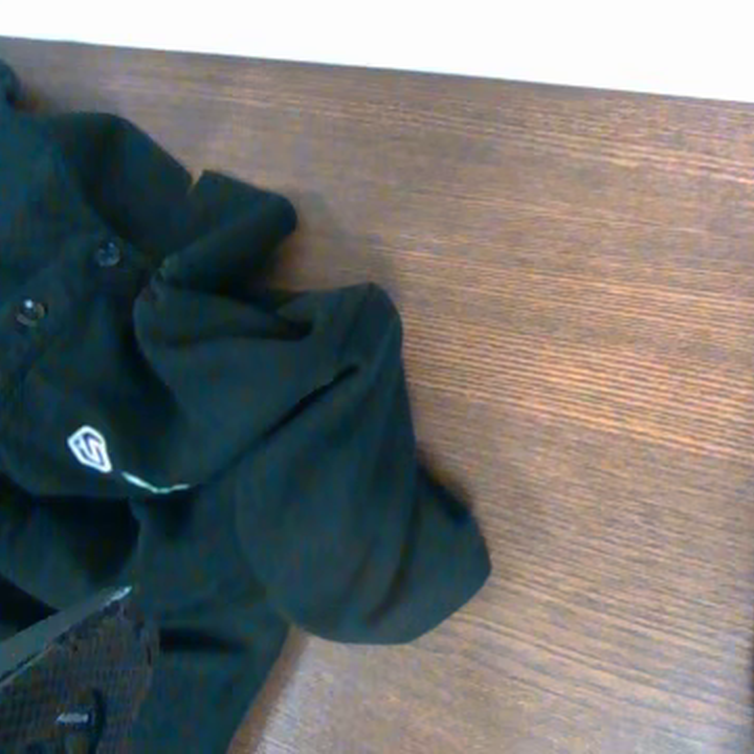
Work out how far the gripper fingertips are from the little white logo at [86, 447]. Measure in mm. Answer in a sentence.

I'd put it at 258 mm.

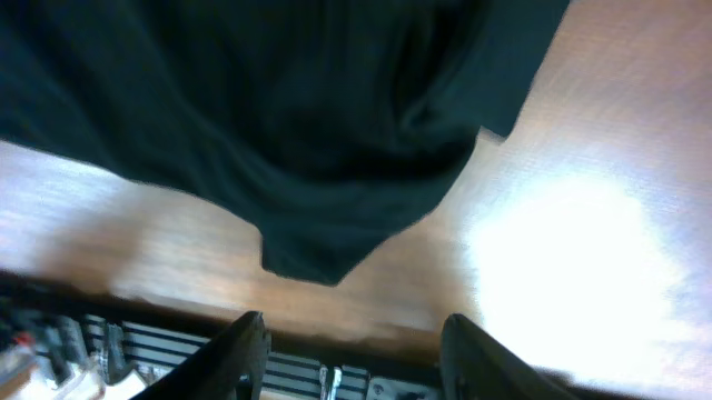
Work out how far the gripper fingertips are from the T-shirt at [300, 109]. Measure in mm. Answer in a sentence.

I'd put it at 189 mm.

